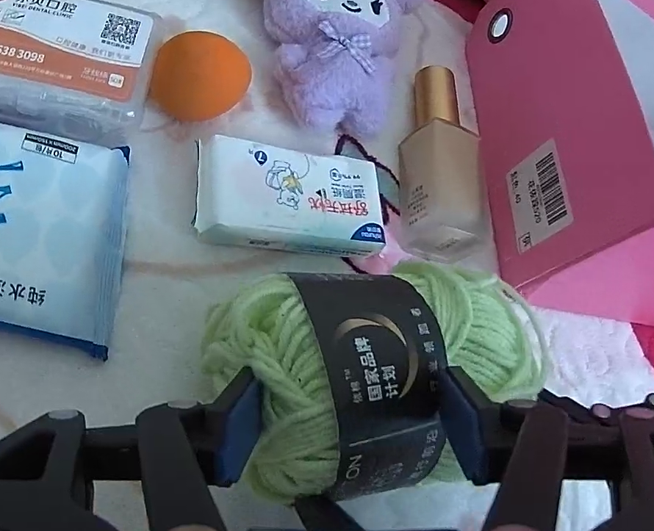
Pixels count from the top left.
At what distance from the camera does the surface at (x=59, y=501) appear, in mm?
Approx. 66mm.
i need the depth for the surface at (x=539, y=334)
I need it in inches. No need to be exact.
Approx. 7in.
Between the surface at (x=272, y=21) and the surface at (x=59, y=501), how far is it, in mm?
Approx. 241mm.
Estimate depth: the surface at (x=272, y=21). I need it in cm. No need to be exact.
Approx. 25cm.
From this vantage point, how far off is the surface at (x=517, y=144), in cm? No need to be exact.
Approx. 28cm.
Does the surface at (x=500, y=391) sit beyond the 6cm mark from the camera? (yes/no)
Yes.
